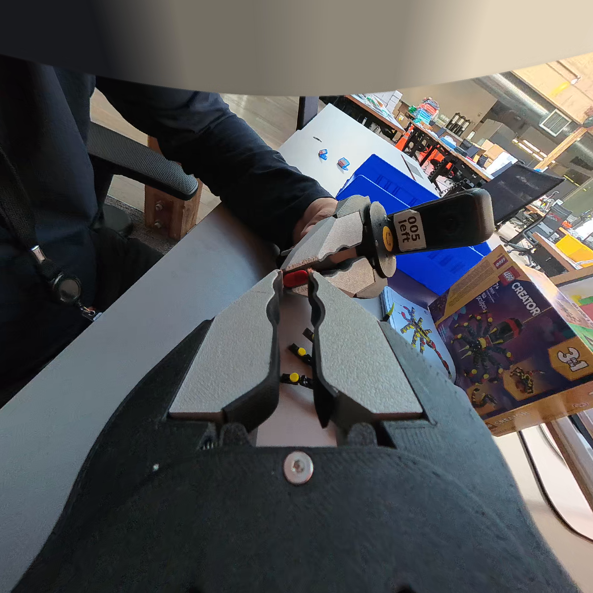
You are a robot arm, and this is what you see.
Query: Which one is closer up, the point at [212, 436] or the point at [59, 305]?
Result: the point at [212, 436]
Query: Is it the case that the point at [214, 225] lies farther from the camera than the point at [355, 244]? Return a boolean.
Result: true
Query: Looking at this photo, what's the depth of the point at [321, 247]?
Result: 167 millimetres
